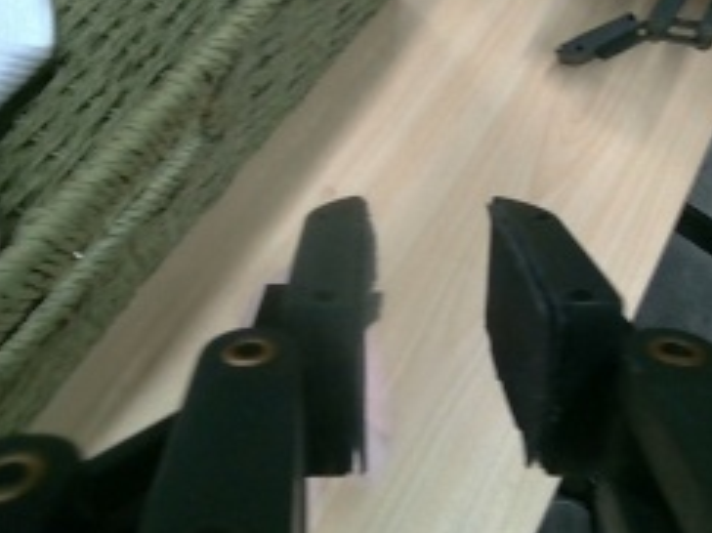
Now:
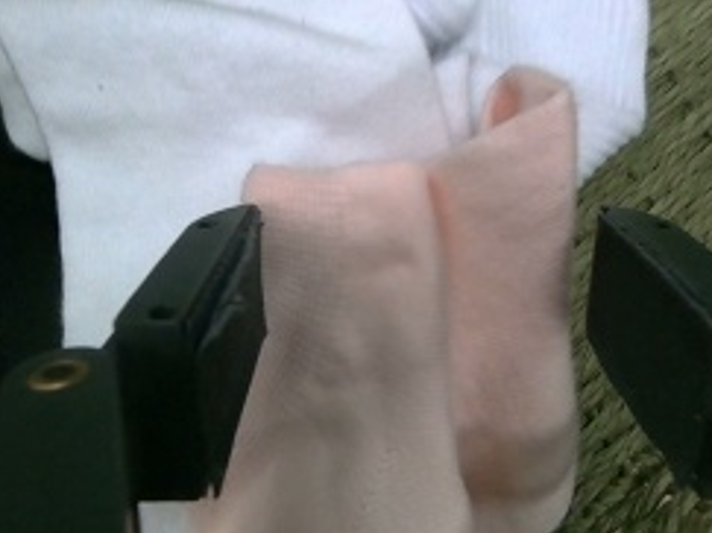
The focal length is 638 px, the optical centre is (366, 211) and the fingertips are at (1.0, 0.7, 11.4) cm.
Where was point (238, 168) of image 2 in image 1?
out of view
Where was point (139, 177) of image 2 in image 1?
out of view
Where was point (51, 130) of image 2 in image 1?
out of view
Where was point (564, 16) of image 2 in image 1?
out of view
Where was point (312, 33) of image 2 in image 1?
out of view
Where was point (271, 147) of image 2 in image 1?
out of view
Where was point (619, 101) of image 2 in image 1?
[33, 42]
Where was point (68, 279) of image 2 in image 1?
out of view
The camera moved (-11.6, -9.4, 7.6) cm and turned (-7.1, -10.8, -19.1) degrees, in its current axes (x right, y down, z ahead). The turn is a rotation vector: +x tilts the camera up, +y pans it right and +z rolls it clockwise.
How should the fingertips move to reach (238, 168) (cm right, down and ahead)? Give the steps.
Match in image 1: out of view, so can't triangulate
Depth: about 12.5 cm
Right of the camera = (x - centre x) * depth / focal length = (238 - 366) * 12.5 / 638 = -2.5 cm
Down from the camera = (y - centre y) * depth / focal length = (168 - 211) * 12.5 / 638 = -0.8 cm
From the fingertips = (right, down, depth) - fingertips = (-2.5, -0.8, 12.5) - (1.0, 0.7, 11.4) = (-3.5, -1.5, 1.1) cm
Between the fingers? no
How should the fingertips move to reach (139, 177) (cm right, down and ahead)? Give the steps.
Match in image 1: out of view, so can't triangulate
Depth: about 12.5 cm
Right of the camera = (x - centre x) * depth / focal length = (139 - 366) * 12.5 / 638 = -4.4 cm
Down from the camera = (y - centre y) * depth / focal length = (177 - 211) * 12.5 / 638 = -0.7 cm
From the fingertips = (right, down, depth) - fingertips = (-4.4, -0.7, 12.5) - (1.0, 0.7, 11.4) = (-5.4, -1.4, 1.1) cm
Between the fingers? no
